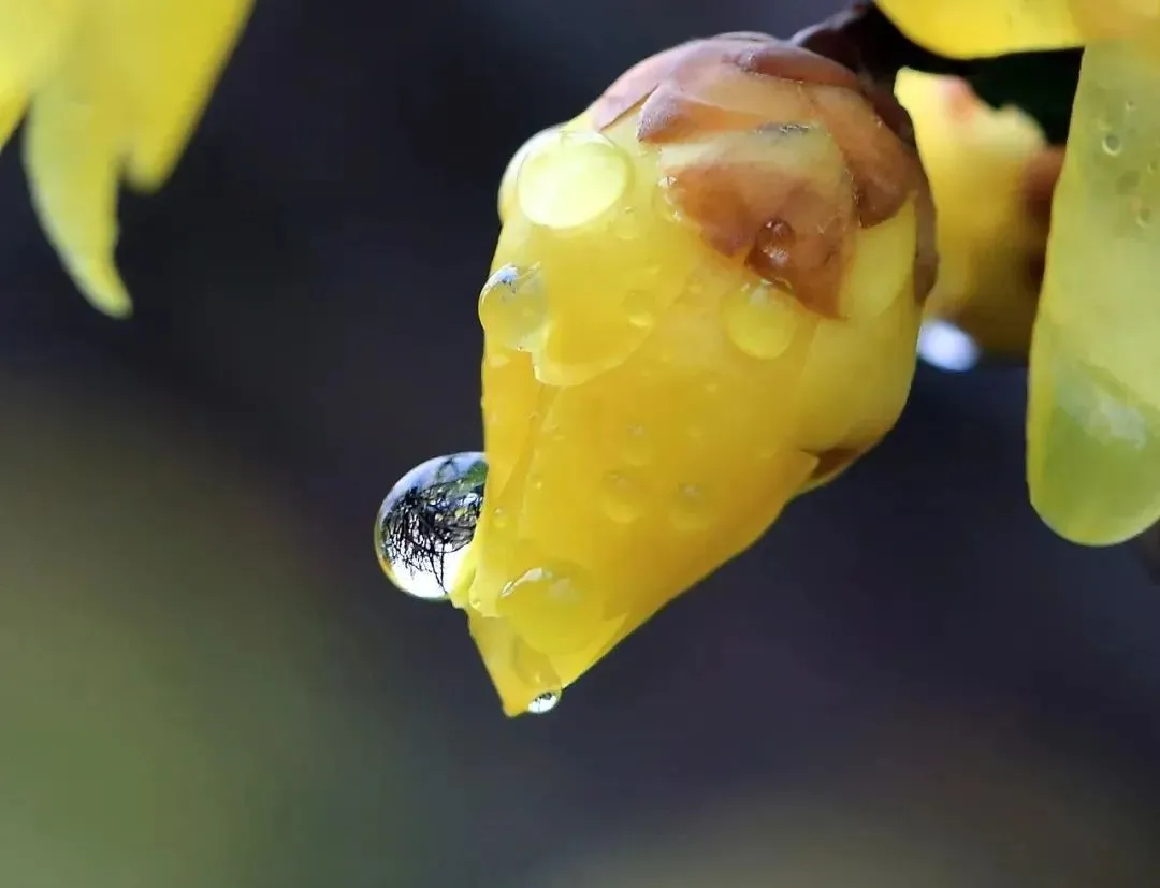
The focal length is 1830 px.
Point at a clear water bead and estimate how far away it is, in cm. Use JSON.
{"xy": [431, 523], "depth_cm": 3.9}
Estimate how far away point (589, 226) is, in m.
0.036
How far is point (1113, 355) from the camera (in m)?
0.035
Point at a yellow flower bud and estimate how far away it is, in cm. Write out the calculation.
Pixel: (683, 336)
Opposite edges: (503, 698), (823, 58)
Span in the image = √((823 - 503)² + (698 - 58)²) = 716 px
Physical span ≈ 1.4 cm
Distance from the camera = focal length × physical span / span in the image = 1830 × 1.4 / 716 = 3.6 cm
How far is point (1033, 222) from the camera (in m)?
0.046
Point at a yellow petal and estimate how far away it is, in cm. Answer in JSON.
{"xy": [81, 173], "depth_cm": 4.1}
